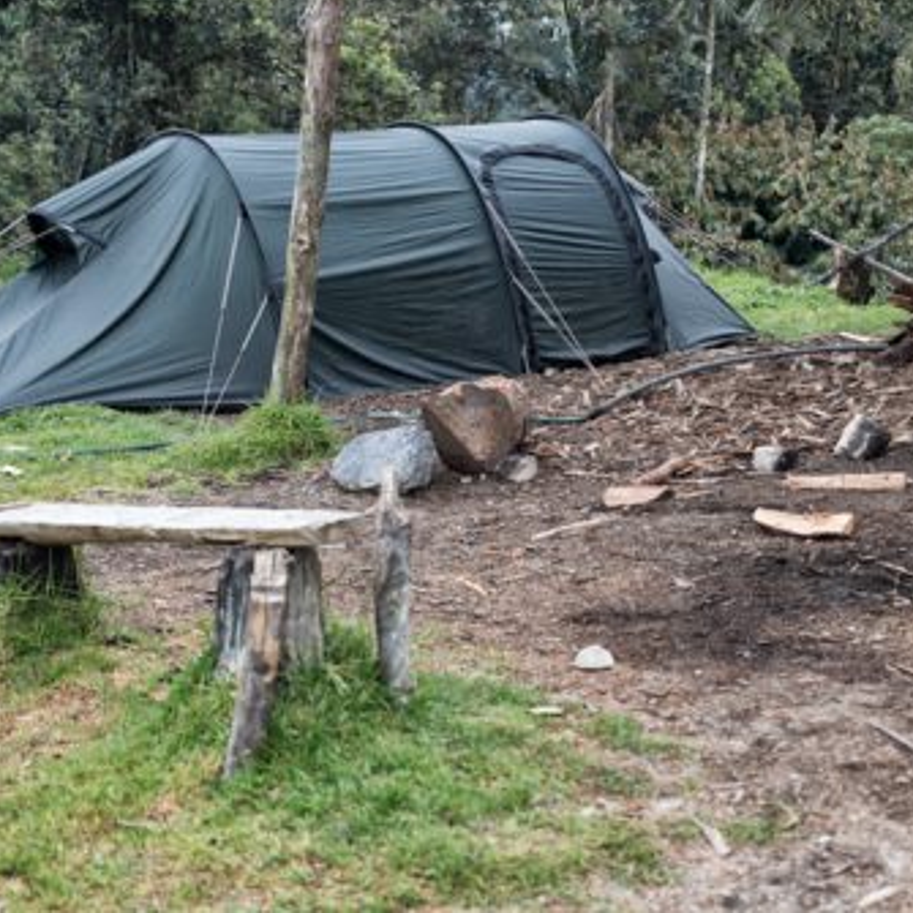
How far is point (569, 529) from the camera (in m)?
6.262
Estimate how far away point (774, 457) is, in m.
7.203
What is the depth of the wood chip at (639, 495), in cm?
668.4
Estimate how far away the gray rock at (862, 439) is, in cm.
725.2
